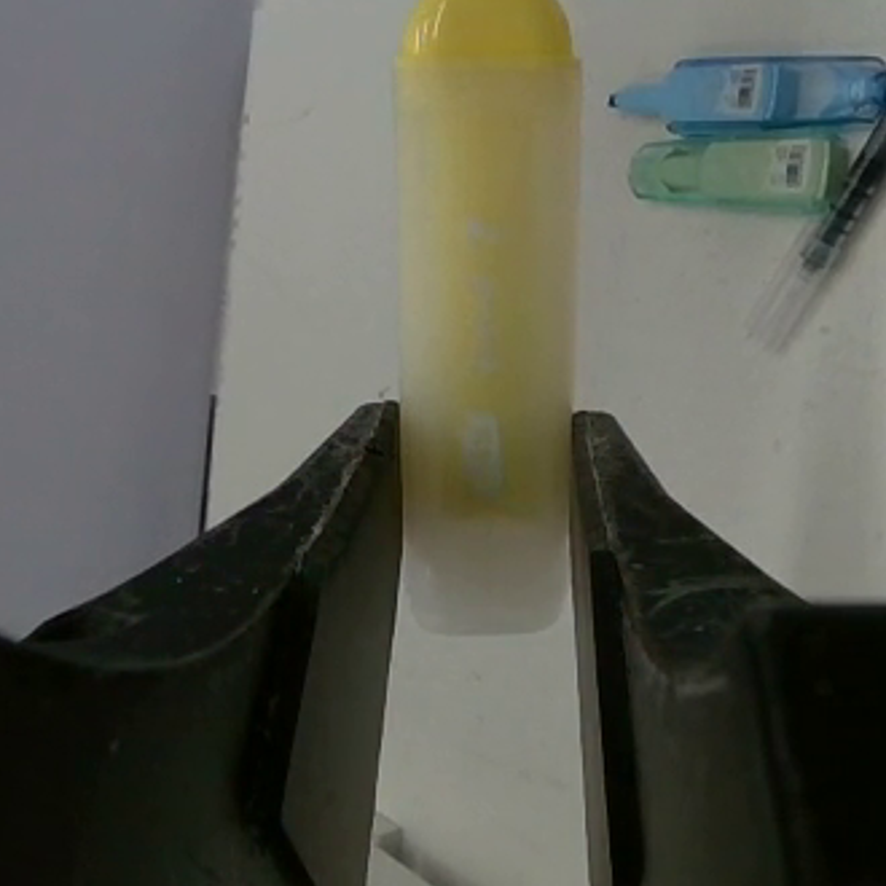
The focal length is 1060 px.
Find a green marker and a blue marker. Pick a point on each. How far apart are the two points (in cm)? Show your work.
Green marker: at (771, 175), depth ≈ 33.6 cm
Blue marker: at (820, 92), depth ≈ 32.9 cm
Difference in the image plane ≈ 2.9 cm
Depth difference = 33.6 - 32.9 = 0.7 cm
Straight-line distance = √(difference in the image plane² + depth difference²) = √(2.9² + 0.7²) = 3.0 cm
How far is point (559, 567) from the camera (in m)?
0.146
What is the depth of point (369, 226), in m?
0.529
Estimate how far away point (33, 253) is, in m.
0.602
